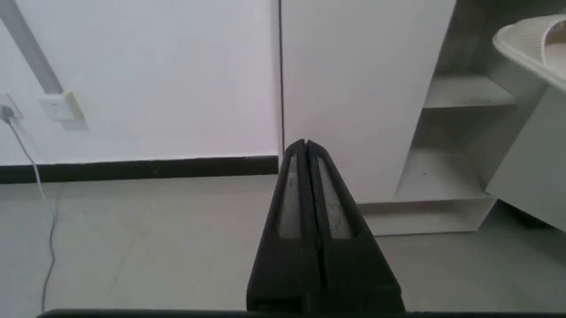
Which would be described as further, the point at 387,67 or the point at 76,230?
the point at 76,230

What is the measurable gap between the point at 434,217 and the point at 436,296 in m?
0.196

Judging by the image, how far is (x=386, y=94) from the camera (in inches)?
17.56

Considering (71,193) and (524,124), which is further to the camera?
(71,193)

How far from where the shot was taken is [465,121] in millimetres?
689

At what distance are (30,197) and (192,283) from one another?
21.75 inches

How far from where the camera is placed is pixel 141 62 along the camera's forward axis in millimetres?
644

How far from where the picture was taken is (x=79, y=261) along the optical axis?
657 millimetres

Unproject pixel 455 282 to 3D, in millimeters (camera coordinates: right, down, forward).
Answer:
(379, 262, 619)

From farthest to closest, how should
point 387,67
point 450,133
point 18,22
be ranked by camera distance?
point 450,133
point 18,22
point 387,67

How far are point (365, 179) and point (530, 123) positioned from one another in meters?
0.291

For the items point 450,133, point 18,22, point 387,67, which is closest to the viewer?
point 387,67

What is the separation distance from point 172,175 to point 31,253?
0.361 meters

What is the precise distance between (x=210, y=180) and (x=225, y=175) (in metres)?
0.044

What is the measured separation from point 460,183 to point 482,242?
0.566ft

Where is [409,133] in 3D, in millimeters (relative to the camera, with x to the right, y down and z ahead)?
(222, -48, 494)

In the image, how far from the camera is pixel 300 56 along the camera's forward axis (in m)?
0.403

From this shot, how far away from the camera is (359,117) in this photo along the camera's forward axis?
0.470 meters

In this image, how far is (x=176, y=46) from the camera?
2.054 feet

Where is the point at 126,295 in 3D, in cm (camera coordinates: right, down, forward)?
(-32.2, 28.0, 59.9)

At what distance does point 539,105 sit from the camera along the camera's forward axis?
469 millimetres

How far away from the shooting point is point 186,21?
0.600 m
